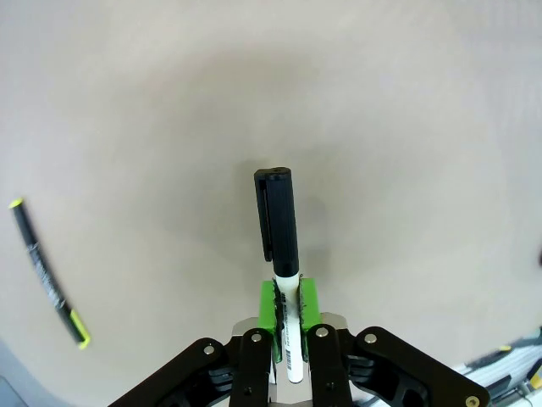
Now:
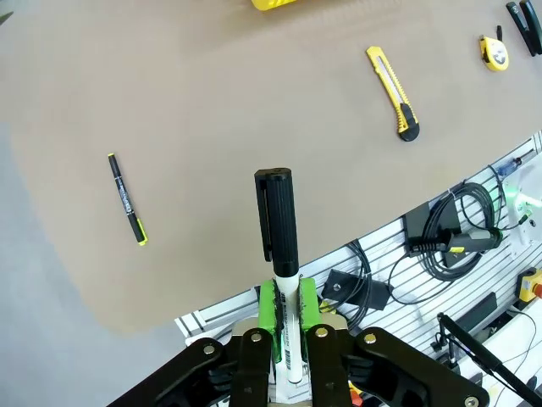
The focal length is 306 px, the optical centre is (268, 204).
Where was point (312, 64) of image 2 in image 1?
[480, 96]
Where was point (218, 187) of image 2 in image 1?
[215, 308]
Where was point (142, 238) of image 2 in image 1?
[82, 339]
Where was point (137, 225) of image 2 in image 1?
[72, 323]
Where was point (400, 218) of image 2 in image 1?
hidden
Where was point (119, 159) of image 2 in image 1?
[32, 210]
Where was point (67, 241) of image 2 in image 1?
out of view
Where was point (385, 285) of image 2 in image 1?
hidden
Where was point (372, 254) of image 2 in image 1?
hidden
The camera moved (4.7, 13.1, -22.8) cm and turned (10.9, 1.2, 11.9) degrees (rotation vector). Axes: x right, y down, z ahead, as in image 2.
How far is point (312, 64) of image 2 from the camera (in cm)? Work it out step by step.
In image 1: (480, 96)
Lens distortion: too large to triangulate
Estimated depth ≈ 38.0 cm
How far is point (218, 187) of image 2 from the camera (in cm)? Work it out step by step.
In image 1: (215, 308)
Lens distortion: small
Without the rotation = (215, 308) rotated by (-10.9, -1.2, -11.9) degrees = (234, 389)
Disparity in y = 389 - 187 = 202 px
Pixels from centre = 389 - 204 = 185 px
Depth = (focal length * move down - pixels from centre * move ahead) / disparity = (306 * 13.1 - 185 * (-22.8)) / 202 = (4008.6 - (-4218)) / 202 = 8226.6 / 202 = 40.7 cm
